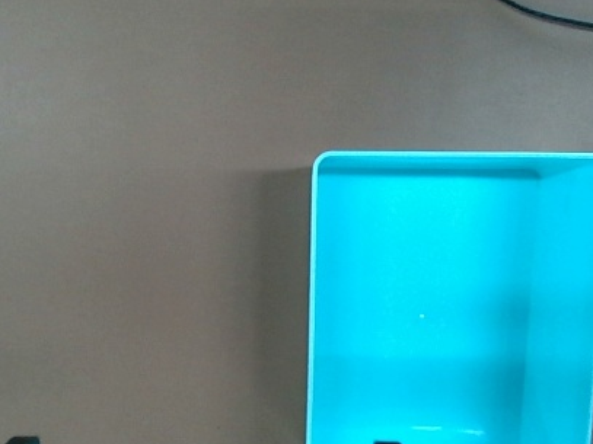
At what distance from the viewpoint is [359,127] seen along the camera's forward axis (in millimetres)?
552

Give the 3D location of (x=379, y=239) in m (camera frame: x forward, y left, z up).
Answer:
(0.561, -0.080, -0.018)

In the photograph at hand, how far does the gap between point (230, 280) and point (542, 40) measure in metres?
0.375

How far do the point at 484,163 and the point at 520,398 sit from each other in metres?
0.246

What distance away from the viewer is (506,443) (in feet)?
1.927

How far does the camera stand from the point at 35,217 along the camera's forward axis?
0.535m

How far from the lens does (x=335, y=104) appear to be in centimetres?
54.9

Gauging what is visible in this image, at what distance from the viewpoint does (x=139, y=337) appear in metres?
0.552

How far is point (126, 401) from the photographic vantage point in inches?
21.91

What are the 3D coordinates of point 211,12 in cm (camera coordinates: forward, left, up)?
(53.3, 8.0, 19.7)

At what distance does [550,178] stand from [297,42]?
0.896 ft

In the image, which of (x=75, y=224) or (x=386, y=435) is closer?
(x=75, y=224)

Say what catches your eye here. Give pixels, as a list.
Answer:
- thin black cable [538,13]

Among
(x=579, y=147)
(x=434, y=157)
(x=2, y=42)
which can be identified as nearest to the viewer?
(x=434, y=157)

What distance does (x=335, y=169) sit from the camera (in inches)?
21.67

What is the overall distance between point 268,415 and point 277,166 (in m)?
0.253

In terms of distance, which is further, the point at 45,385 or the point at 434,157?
the point at 45,385

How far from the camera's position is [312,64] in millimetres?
544
